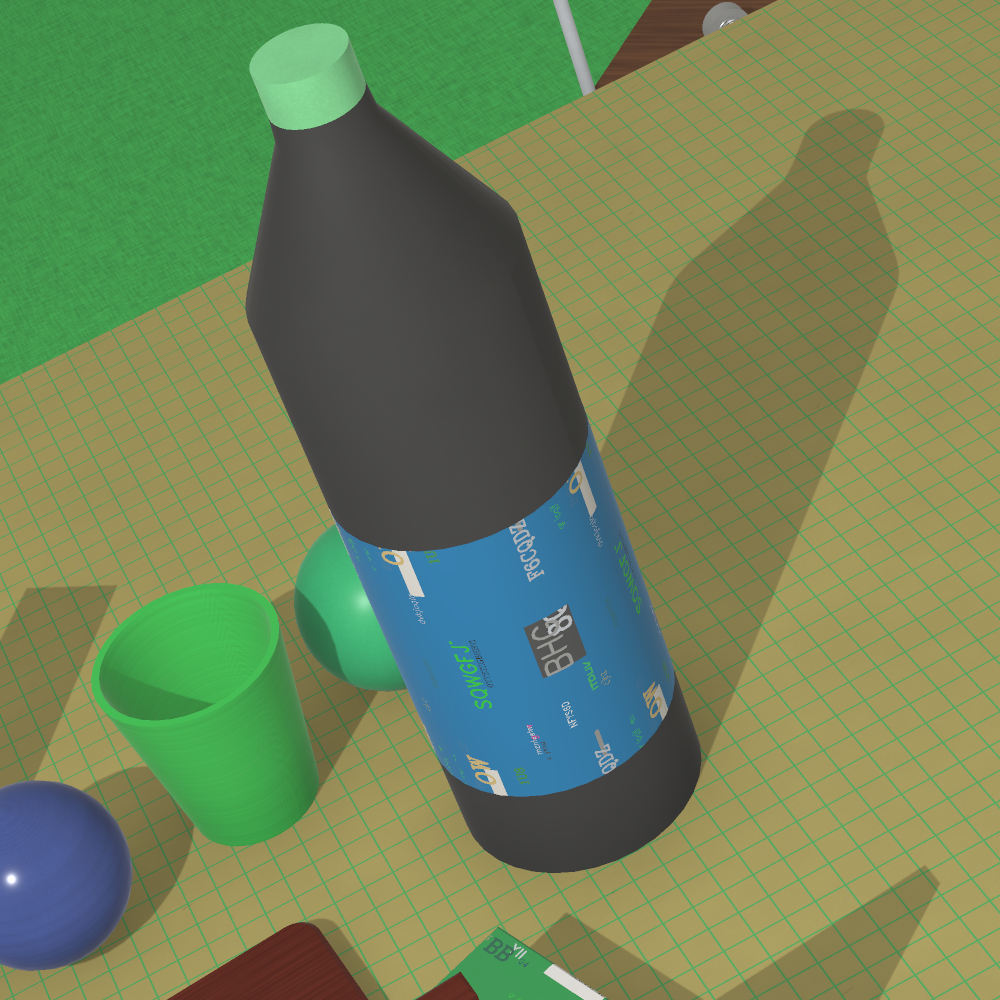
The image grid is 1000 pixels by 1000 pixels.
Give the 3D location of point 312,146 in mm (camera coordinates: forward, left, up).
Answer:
(801, 54, 101)

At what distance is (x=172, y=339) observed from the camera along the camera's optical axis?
127.2 cm

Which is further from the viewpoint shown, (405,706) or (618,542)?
(405,706)

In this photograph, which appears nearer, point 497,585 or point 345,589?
point 497,585

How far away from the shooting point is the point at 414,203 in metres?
0.81

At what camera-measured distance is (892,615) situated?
3.314ft

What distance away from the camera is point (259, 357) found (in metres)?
1.24

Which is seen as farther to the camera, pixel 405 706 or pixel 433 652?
pixel 405 706

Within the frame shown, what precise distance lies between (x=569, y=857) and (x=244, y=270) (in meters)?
0.43

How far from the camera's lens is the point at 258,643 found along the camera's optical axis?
1.01 meters

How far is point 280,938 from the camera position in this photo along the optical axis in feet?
3.15

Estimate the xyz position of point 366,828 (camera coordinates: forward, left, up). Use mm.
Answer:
(1005, 48, -118)

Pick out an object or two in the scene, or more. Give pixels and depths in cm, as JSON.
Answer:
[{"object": "cup", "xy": [226, 745], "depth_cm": 97.4}]

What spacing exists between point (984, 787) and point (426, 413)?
0.807 ft

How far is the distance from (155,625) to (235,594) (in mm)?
33

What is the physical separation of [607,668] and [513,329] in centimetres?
13.7

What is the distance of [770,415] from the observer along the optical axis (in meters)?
1.11

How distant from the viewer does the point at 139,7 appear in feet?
11.07
